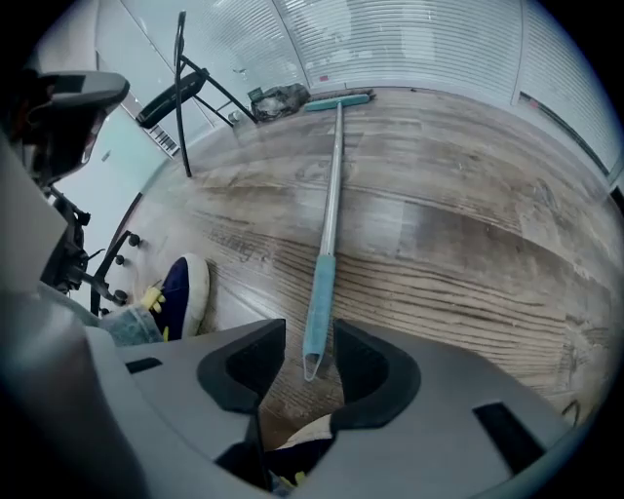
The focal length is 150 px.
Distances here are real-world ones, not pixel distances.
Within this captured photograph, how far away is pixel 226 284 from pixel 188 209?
364 mm

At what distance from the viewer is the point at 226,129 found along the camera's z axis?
35.13 inches

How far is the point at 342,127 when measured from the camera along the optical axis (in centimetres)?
29.7

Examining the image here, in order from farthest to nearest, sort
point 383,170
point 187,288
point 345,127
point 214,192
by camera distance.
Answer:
point 214,192 > point 345,127 > point 383,170 > point 187,288

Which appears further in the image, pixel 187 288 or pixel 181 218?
pixel 181 218

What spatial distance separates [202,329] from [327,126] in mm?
528

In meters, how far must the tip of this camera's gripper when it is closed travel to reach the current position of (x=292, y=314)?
0.051

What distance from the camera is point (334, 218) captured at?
0.176 m

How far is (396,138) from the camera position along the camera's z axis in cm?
23.2

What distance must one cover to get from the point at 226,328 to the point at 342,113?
58.9cm

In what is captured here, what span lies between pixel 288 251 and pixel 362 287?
10.0cm

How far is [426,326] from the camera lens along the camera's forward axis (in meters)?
0.104

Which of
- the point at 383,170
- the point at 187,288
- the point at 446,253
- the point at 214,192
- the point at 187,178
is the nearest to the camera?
the point at 446,253

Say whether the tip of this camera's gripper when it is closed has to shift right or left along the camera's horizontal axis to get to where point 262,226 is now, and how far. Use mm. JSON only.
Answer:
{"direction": "left", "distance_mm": 68}

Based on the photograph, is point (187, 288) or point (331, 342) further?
point (187, 288)

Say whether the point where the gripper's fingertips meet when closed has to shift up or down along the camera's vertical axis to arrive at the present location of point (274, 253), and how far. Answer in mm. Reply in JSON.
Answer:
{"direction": "up", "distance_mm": 43}

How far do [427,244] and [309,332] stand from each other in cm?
15.3

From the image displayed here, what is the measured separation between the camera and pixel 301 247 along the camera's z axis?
0.186 metres

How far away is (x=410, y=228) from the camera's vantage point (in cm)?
15.0

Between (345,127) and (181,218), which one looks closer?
(345,127)

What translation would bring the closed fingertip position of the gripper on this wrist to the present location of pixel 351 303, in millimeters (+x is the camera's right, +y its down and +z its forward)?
(48, 4, 31)

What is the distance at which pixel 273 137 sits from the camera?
0.408m

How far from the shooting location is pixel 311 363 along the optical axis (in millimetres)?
122

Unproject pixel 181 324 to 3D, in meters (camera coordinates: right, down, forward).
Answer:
(-0.175, 0.106, 0.149)

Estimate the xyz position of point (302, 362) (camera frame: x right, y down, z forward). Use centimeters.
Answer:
(-0.7, 11.6, 12.5)

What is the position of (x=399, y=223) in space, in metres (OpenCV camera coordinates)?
(0.105, -0.027, 0.157)

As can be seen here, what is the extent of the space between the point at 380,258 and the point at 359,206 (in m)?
0.077
